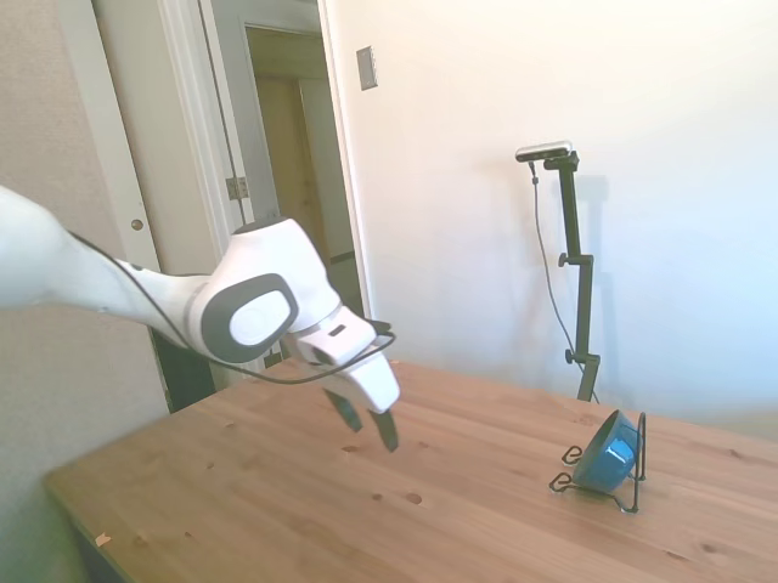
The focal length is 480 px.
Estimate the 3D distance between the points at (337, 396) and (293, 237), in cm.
26.9
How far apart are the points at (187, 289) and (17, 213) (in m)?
0.206
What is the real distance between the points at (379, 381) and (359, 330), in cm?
6.7
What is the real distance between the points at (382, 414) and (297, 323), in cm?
17.5
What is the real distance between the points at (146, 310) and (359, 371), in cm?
26.0
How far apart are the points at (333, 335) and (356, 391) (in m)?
0.079
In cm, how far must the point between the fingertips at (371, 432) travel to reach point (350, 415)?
4.4
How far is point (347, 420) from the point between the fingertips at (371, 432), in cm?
4.4
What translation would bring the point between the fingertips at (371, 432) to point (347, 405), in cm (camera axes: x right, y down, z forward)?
-3.8, -3.8, 1.7
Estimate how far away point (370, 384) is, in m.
0.575
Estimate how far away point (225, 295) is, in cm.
50.8
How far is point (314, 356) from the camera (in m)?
0.589
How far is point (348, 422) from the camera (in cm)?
73.1
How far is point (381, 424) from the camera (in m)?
0.647
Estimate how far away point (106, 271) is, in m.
0.521
